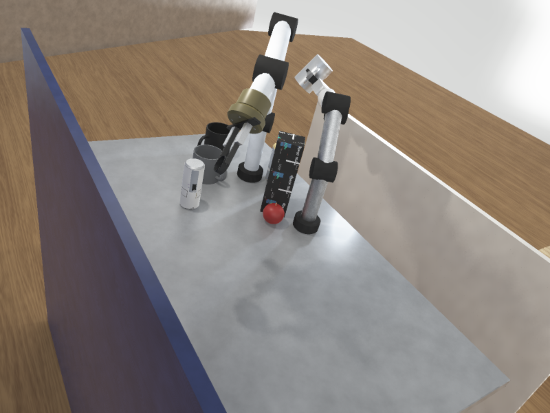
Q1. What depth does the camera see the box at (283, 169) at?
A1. 121.8 centimetres

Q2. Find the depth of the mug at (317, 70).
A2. 152.0 centimetres

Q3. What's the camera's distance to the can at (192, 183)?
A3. 118.4 centimetres

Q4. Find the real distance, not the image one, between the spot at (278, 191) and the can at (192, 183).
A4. 23.9 centimetres

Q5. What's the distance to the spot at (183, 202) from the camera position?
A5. 122.1 centimetres

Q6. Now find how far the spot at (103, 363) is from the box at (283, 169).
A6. 64.0 centimetres

